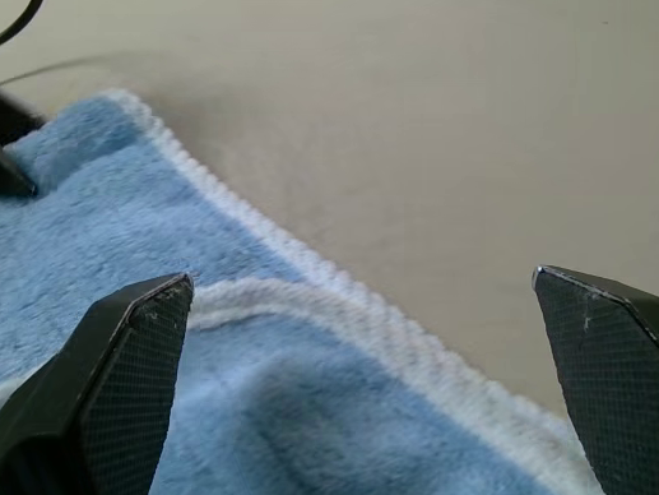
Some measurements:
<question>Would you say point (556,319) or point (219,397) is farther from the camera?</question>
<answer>point (219,397)</answer>
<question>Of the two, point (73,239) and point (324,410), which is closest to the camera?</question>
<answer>point (324,410)</answer>
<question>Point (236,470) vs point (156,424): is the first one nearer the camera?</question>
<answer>nope</answer>
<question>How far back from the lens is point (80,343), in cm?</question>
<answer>approx. 6.6cm</answer>
